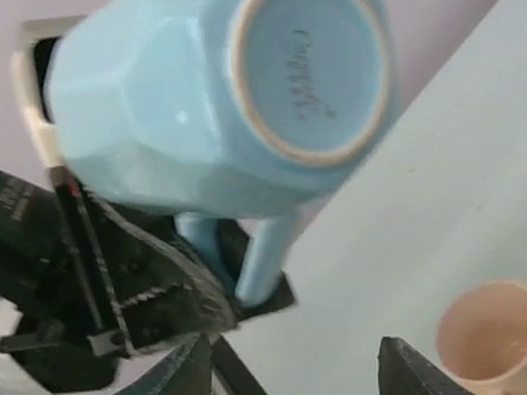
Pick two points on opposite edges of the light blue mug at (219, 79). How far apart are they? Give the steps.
Actual size: about 8.2 cm
Edges: (114, 0), (348, 175)
Size in the image = sqrt((348 - 114)^2 + (175 - 0)^2) = 292 px
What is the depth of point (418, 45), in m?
0.873
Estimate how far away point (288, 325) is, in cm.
75.8
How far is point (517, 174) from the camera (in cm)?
63.7
